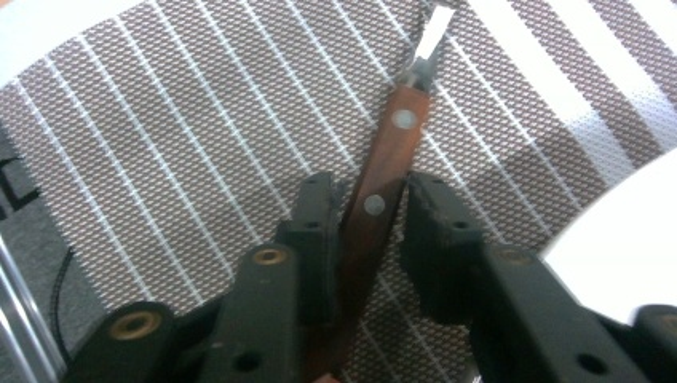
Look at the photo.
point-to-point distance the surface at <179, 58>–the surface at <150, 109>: 1.9 cm
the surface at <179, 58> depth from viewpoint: 11.3 cm
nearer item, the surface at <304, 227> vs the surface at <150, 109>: the surface at <304, 227>
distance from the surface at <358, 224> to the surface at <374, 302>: 2.9 cm
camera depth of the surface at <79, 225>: 11.0 cm
